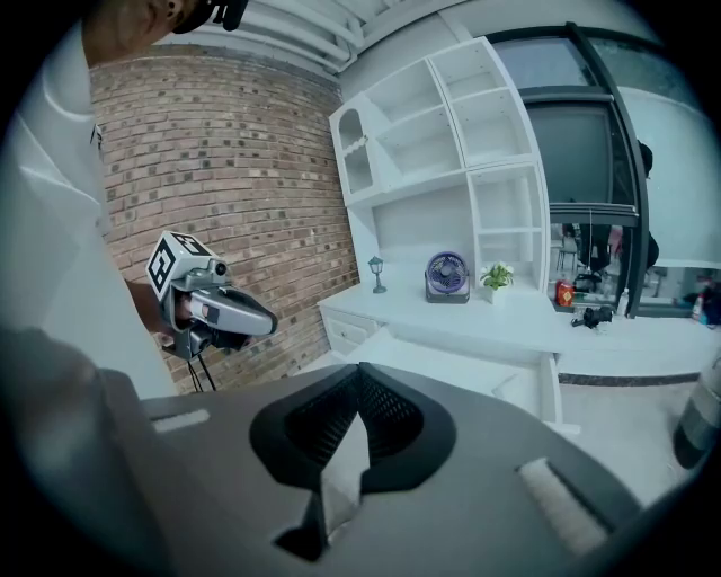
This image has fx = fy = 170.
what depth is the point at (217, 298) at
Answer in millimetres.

about 166 mm

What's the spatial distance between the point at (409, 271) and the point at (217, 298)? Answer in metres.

about 1.099 m

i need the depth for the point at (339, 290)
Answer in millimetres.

about 1183 mm

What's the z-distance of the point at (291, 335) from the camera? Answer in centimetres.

about 92.2 cm

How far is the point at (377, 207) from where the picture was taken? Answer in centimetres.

about 117.4 cm

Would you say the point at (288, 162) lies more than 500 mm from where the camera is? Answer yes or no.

yes

